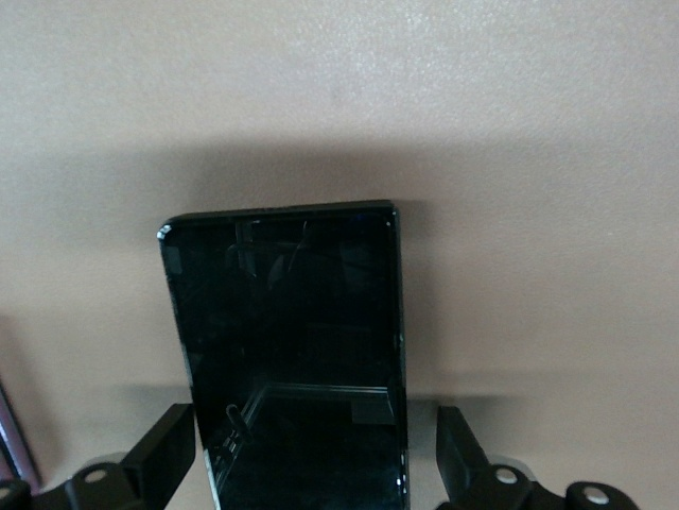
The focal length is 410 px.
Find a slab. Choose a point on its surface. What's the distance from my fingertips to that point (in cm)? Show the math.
Where the fingertips would meet: pixel (317, 415), depth ≈ 16.4 cm
Slab: pixel (285, 341), depth ≈ 12.4 cm
Ahead = object depth - fingertip depth = 12.4 - 16.4 = -4.0 cm
Right of the fingertips ≈ -0.7 cm
Down from the fingertips ≈ -3.8 cm
Distance = sqrt(ahead^2 + right^2 + down^2) = sqrt((-4.0)^2 + (-0.7)^2 + (-3.8)^2) = 5.6 cm
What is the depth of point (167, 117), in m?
0.12
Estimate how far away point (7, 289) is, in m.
0.14
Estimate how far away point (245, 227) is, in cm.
11.5
